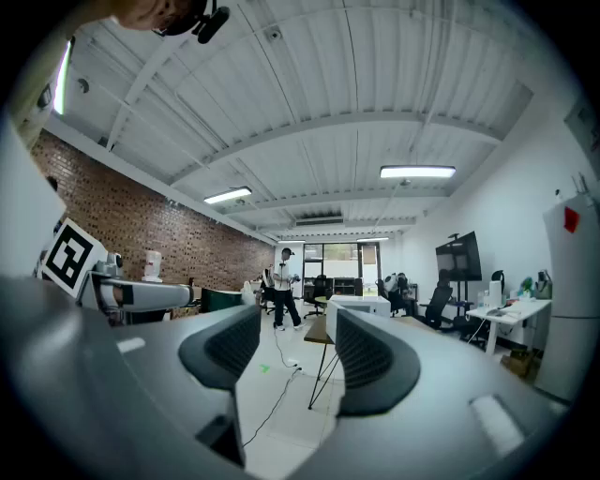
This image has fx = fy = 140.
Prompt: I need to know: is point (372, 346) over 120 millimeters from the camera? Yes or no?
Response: No.

